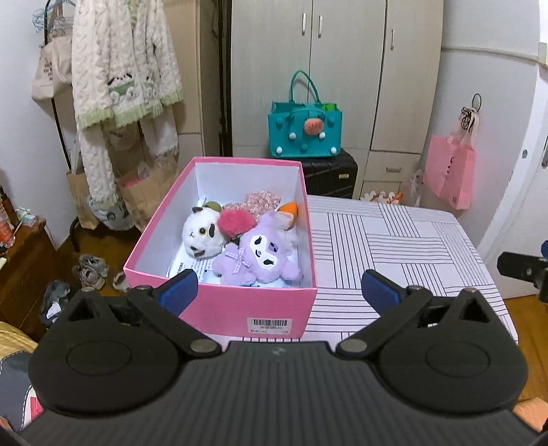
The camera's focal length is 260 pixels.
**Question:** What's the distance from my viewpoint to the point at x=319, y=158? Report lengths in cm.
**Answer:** Approx. 106.1 centimeters.

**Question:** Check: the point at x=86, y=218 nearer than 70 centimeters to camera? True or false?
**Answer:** False.

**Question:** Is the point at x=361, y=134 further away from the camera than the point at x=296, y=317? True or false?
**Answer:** True.

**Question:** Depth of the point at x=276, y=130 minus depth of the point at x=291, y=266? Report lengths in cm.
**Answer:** Approx. 63.3 centimeters.

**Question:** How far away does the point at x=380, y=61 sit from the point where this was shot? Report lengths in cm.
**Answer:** Approx. 97.7 centimeters.

